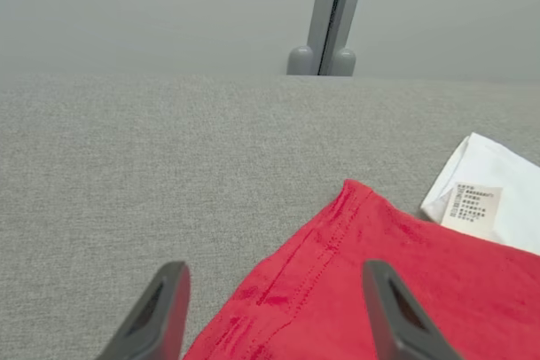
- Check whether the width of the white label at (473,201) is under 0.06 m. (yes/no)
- Yes
